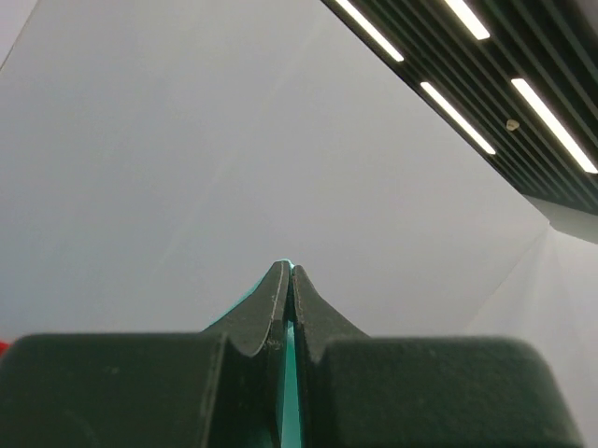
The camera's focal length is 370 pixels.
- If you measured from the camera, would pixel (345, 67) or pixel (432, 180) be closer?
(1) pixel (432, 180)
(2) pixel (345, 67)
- (2)
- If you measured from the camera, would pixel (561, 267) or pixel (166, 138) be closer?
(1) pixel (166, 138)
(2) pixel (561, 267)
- (1)
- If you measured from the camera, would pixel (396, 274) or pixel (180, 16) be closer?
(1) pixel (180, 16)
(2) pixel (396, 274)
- (1)
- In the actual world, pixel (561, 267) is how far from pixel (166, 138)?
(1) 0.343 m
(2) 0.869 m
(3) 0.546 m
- (2)
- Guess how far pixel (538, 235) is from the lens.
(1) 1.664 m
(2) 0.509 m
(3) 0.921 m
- (3)
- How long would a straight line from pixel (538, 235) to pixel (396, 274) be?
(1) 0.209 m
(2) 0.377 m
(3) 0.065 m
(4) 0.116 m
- (2)
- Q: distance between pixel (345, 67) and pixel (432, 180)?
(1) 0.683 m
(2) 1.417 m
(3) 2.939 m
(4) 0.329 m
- (4)
